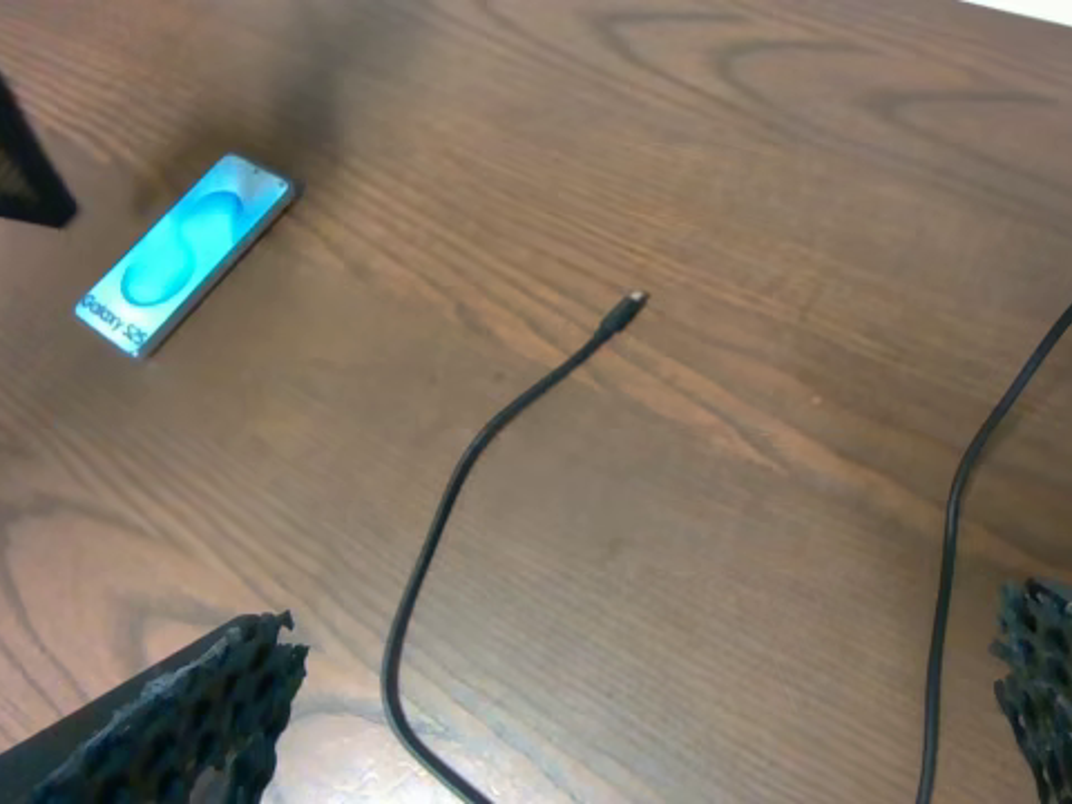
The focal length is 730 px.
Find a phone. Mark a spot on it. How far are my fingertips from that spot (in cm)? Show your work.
Where the fingertips would meet: at (621, 664), depth: about 9.5 cm
Phone: at (211, 226), depth: about 45.5 cm
Forward = object depth - fingertip depth = 45.5 - 9.5 = 36.0 cm
Right of the fingertips: about -26.0 cm
Down from the fingertips: about -14.3 cm
Distance = sqrt(forward^2 + right^2 + down^2) = sqrt(36.0^2 + (-26.0)^2 + (-14.3)^2) = 46.7 cm
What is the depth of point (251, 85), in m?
0.521
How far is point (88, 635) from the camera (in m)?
0.367
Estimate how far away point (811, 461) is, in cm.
35.6
